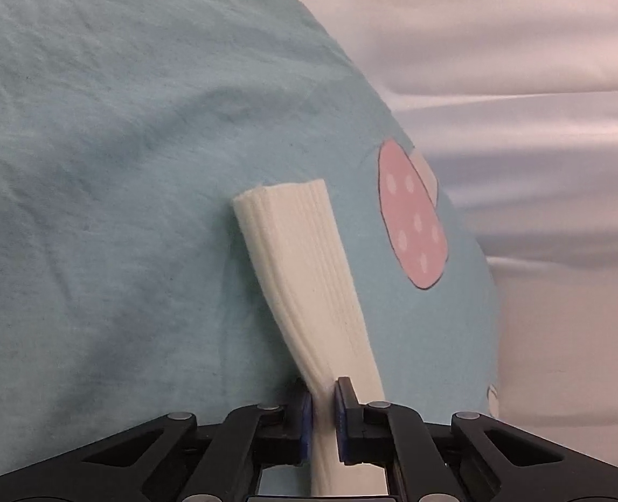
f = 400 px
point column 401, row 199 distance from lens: 29.5 cm
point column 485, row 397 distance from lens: 39.1 cm
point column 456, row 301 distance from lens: 35.3 cm
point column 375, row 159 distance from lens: 26.9 cm
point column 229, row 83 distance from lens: 15.6 cm
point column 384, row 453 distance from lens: 9.2 cm
